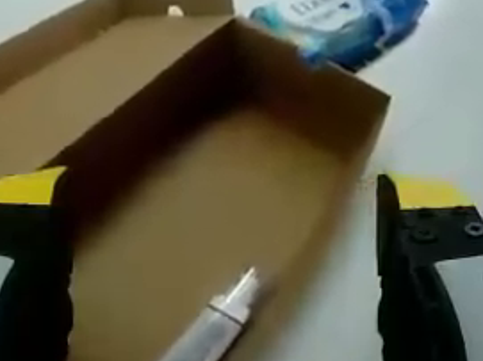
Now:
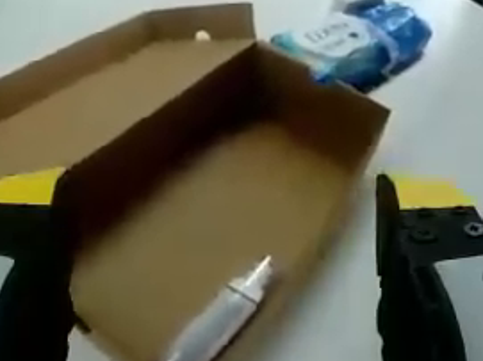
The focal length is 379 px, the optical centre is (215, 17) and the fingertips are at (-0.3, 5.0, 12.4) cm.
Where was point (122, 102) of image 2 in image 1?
[94, 88]
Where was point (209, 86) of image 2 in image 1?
[186, 68]
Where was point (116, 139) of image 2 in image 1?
[89, 132]
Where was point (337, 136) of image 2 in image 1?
[331, 124]
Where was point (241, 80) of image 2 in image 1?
[221, 61]
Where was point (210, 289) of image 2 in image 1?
[192, 303]
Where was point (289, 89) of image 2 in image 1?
[274, 71]
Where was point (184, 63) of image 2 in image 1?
[158, 42]
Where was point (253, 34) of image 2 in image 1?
[232, 9]
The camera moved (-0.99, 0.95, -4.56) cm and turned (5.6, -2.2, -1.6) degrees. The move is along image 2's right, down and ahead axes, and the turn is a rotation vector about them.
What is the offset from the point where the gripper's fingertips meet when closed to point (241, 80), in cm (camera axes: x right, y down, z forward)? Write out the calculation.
In image 1: (221, 61)
Lens distortion: small
Corrected for the turn = (221, 61) rotated by (-5.6, 2.2, 1.6) degrees = (234, 100)
Disparity in y = 100 - 80 = 20 px
Pixels from centre = 100 - 17 = 83 px
Depth = (focal length * move down - pixels from centre * move ahead) / disparity = (379 * 0.95 - 83 * (-4.56)) / 20 = (360.05 - (-378.48)) / 20 = 738.53 / 20 = 36.9 cm
Right of the camera ≈ 2.5 cm
Down from the camera ≈ 6.3 cm
Offset = (right, down, depth) - fingertips = (2.5, 6.3, 36.9) - (-0.3, 5.0, 12.4) = (2.8, 1.3, 24.5) cm
Would closing now pinch that exact spot? no
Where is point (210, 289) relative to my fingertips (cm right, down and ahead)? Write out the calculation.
In image 1: (192, 303)
Lens distortion: too large to triangulate
Depth by eye ≈ 23.4 cm
Right of the camera ≈ -0.4 cm
Down from the camera ≈ 20.8 cm
Offset = (right, down, depth) - fingertips = (-0.4, 20.8, 23.4) - (-0.3, 5.0, 12.4) = (-0.1, 15.8, 11.0) cm
Would closing now pinch that exact spot? no
